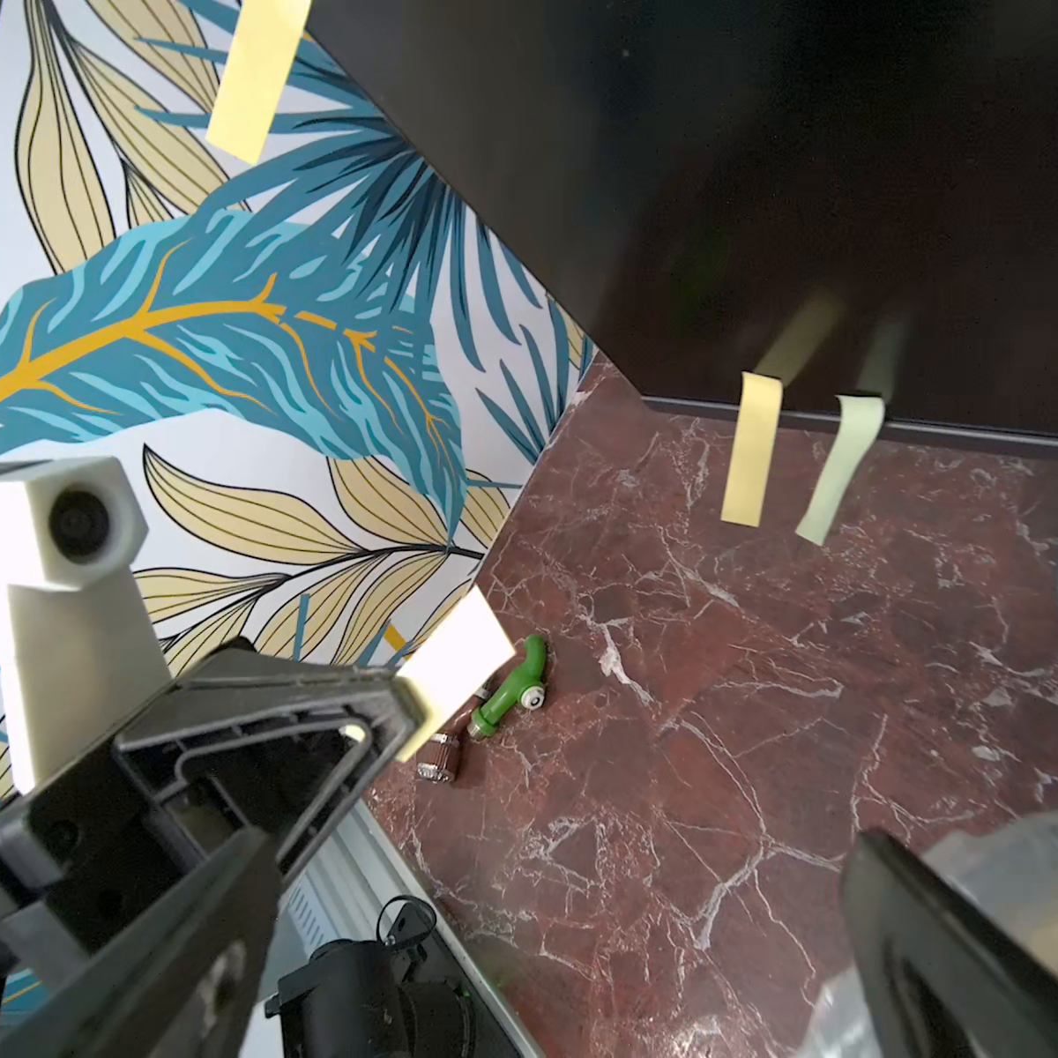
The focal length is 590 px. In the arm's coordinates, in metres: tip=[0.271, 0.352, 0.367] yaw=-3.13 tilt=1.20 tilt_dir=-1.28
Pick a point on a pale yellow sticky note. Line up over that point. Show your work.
Pale yellow sticky note: pixel (250, 56)
Going straight down, the gripper lands at: (930, 961)
Gap right in the picture ≈ -0.078 m
Gap up in the picture ≈ 0.240 m
Picture right, in the arm's axes = (cos(yaw), sin(yaw)) = (cos(-3.13), sin(-3.13)) = (-1.000, -0.012)
Picture up, in the arm's axes = (-sin(yaw), cos(yaw)) = (0.012, -1.000)
Move = gap right · picture right + gap up · picture up = -0.078 · (-1.000, -0.012) + 0.240 · (0.012, -1.000) = (0.081, -0.239) m
Target = tip + move = (0.271, 0.352) + (0.081, -0.239) = (0.352, 0.113) m
Distance to move = √(0.081² + (-0.239)²) = 0.252 m
Lined up before the move (within 0.02 m)? 0.252 ≥ 0.02, so no
